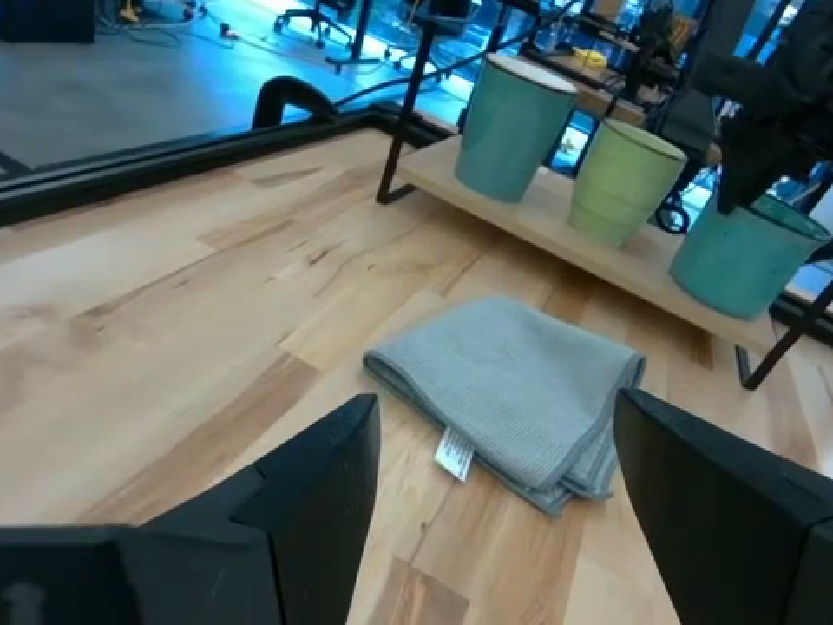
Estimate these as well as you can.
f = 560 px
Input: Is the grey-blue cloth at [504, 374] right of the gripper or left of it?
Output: Right
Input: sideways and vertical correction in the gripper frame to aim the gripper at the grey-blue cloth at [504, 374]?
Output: Right by 1.2 in, down by 4.4 in
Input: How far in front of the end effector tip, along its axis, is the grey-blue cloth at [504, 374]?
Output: 9.9 in
